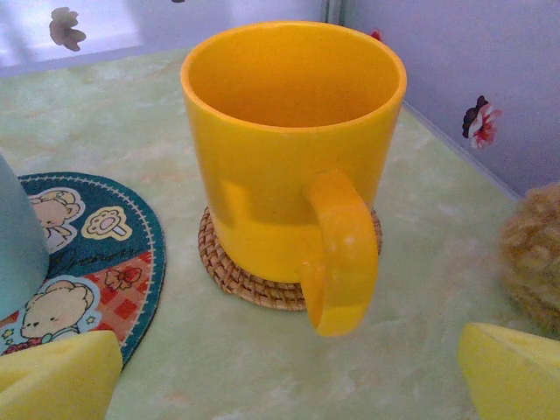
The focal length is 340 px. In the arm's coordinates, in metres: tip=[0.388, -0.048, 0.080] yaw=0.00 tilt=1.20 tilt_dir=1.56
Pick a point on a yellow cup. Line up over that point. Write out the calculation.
Yellow cup: pixel (289, 140)
Spot straight below the gripper: (290, 409)
Gap right in the image ~ 0.001 m
Gap up in the image ~ 0.042 m
Image right, in the arm's axes = (cos(yaw), sin(yaw)) = (cos(0.00), sin(0.00)) = (1.000, 0.000)
Image up, in the arm's axes = (-sin(yaw), cos(yaw)) = (0.000, 1.000)
Move = gap right * image right + gap up * image up = 0.001 * (1.000, 0.000) + 0.042 * (0.000, 1.000) = (0.001, 0.042) m
Goal = tip + move = (0.388, -0.048) + (0.001, 0.042) = (0.389, -0.006) m
Distance to move = sqrt(0.001**2 + 0.042**2) = 0.042 m
Lined up already (within 0.02 m)? 0.042 >= 0.02, so no
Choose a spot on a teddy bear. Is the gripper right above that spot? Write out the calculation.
Teddy bear: pixel (534, 254)
Spot straight below the gripper: (290, 409)
Gap right in the image ~ 0.083 m
Gap up in the image ~ 0.029 m
Image right, in the arm's axes = (cos(yaw), sin(yaw)) = (cos(0.00), sin(0.00)) = (1.000, 0.000)
Image up, in the arm's axes = (-sin(yaw), cos(yaw)) = (0.000, 1.000)
Move = gap right * image right + gap up * image up = 0.083 * (1.000, 0.000) + 0.029 * (0.000, 1.000) = (0.083, 0.029) m
Goal = tip + move = (0.388, -0.048) + (0.083, 0.029) = (0.471, -0.019) m
Distance to move = sqrt(0.083**2 + 0.029**2) = 0.088 m
Lined up (within 0.02 m)? 0.088 >= 0.02, so no
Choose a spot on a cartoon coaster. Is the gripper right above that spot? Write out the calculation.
Cartoon coaster: pixel (83, 254)
Spot straight below the gripper: (290, 409)
Gap right in the image ~ -0.115 m
Gap up in the image ~ 0.078 m
Image right, in the arm's axes = (cos(yaw), sin(yaw)) = (cos(0.00), sin(0.00)) = (1.000, 0.000)
Image up, in the arm's axes = (-sin(yaw), cos(yaw)) = (0.000, 1.000)
Move = gap right * image right + gap up * image up = -0.115 * (1.000, 0.000) + 0.078 * (0.000, 1.000) = (-0.115, 0.078) m
Goal = tip + move = (0.388, -0.048) + (-0.115, 0.078) = (0.273, 0.030) m
Distance to move = sqrt((-0.115)**2 + 0.078**2) = 0.139 m
Lined up (within 0.02 m)? 0.139 >= 0.02, so no
